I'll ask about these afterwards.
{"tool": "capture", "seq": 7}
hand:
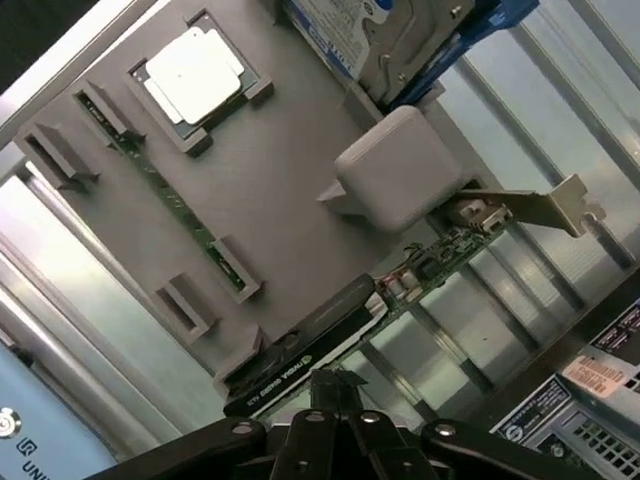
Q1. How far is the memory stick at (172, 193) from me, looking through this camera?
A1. 249 mm

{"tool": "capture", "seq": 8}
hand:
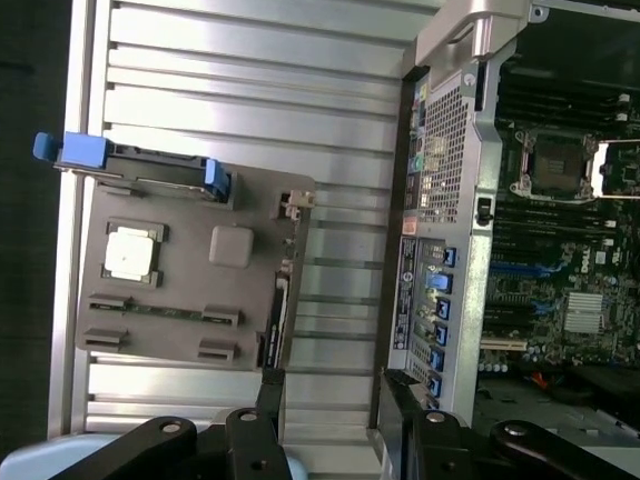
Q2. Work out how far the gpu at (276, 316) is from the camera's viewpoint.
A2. 386 mm

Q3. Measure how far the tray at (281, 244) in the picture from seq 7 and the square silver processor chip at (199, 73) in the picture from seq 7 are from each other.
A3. 106 mm

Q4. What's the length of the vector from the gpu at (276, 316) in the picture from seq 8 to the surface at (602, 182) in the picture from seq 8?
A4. 385 mm

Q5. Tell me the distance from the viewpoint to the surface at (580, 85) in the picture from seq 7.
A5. 274 mm

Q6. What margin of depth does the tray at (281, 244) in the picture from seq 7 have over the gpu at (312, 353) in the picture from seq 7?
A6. 71 mm

